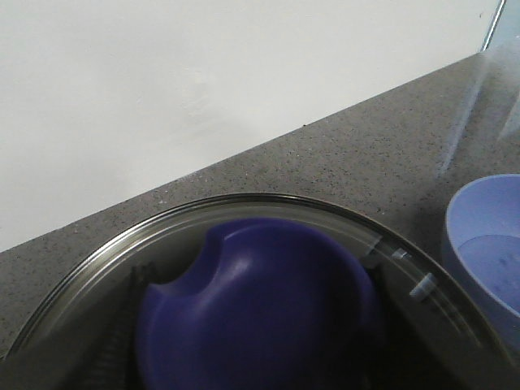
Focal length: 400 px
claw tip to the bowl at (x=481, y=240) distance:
0.296 metres
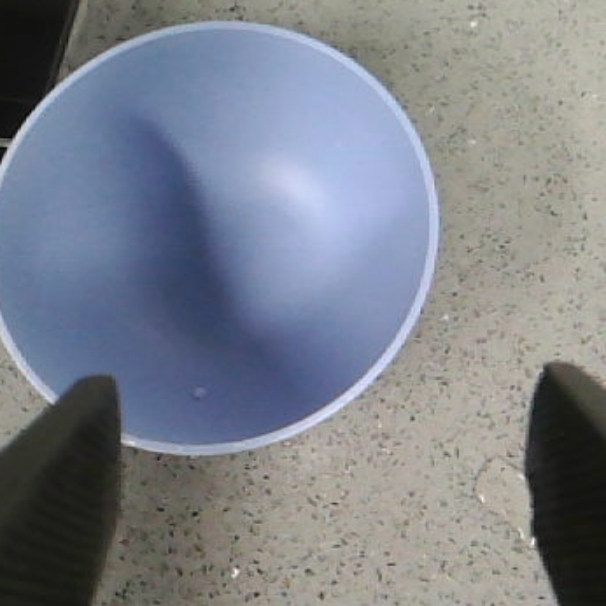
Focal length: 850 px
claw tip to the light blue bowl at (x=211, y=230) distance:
0.238 metres
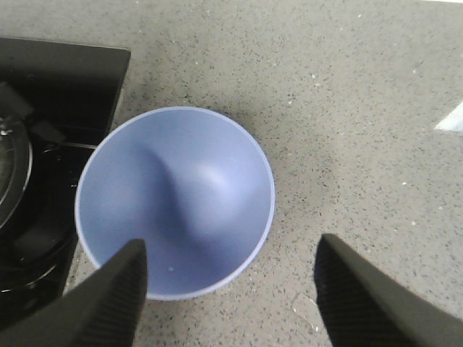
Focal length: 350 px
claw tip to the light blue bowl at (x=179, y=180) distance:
0.225 metres
